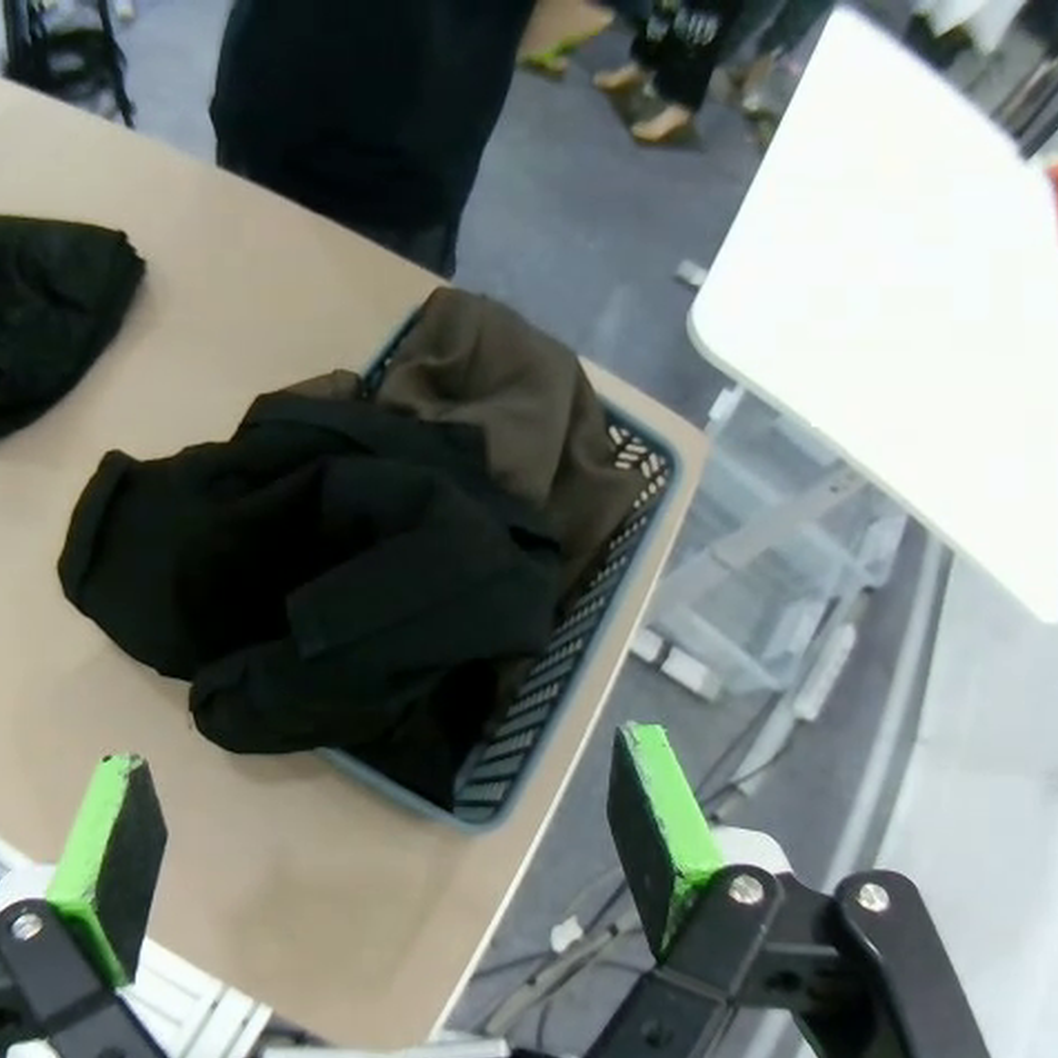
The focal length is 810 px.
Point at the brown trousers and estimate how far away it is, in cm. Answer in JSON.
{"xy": [498, 401], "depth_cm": 49.6}
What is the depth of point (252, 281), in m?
0.69
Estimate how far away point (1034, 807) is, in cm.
110.7
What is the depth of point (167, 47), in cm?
202.8
